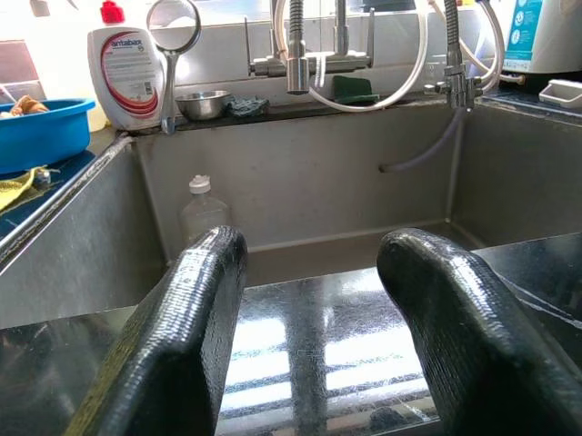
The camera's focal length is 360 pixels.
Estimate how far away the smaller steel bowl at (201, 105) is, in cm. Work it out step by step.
Actual size ≈ 6.7 cm
Edges: (179, 108), (225, 103)
Size in pixels = sqrt((225 - 179)^2 + (108 - 103)^2) = 46 px
Depth = focal length * actual size / size in pixels = 360 * 6.7 / 46 = 52.4 cm
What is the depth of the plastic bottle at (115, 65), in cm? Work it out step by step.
Actual size ≈ 8.9 cm
Edges: (91, 70), (159, 58)
Size in pixels = sqrt((159 - 91)^2 + (70 - 58)^2) = 69 px
Depth = focal length * actual size / size in pixels = 360 * 8.9 / 69 = 46.4 cm
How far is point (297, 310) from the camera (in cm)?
15.2
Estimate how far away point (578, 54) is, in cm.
50.2
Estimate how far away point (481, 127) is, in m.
0.56
